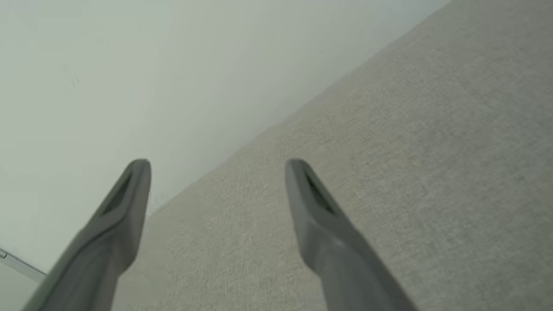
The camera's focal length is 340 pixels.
Estimate the true distance between the spot at <150, 147> and the spot at <354, 12>. about 0.465m
Find the distance between the spot at <412, 278> and the camera. about 0.208m
Distance of the spot at <405, 187> from the lens? about 0.253m
In terms of distance from the camera, by what margin does the spot at <150, 147> exceed the spot at <437, 181>? about 0.450m
